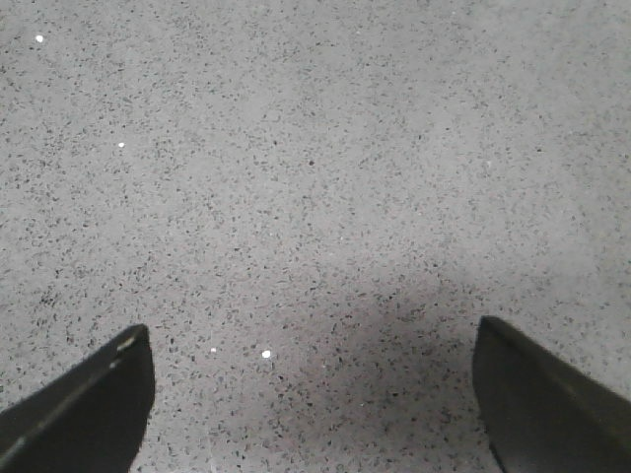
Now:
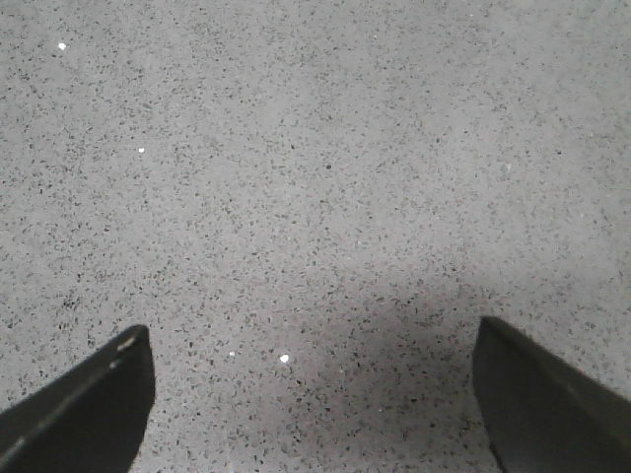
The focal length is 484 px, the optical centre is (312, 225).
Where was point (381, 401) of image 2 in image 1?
[362, 395]
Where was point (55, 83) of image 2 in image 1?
[33, 76]
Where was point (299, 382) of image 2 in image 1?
[281, 378]
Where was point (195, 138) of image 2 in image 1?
[176, 133]
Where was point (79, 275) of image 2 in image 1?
[57, 271]
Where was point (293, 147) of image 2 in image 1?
[275, 142]
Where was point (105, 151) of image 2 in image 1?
[84, 145]
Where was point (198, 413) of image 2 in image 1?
[179, 409]
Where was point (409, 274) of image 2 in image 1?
[391, 269]
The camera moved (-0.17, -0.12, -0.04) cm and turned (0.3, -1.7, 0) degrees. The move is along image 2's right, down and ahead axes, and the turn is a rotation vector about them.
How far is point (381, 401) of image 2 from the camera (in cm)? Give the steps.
Match in image 1: (362, 395)
Lens distortion: small
With the camera's turn undone = (362, 395) rotated by (-0.3, 1.7, 0) degrees = (377, 398)
Shift in x = 377 − 381 = -4 px, too small to triangulate
Depth ≈ 25.4 cm
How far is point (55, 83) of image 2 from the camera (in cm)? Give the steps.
Match in image 1: (33, 76)
Lens distortion: small
With the camera's turn undone = (33, 76) rotated by (-0.3, 1.7, 0) degrees = (52, 81)
Shift in x = 52 − 55 = -3 px, too small to triangulate
Depth ≈ 32.7 cm
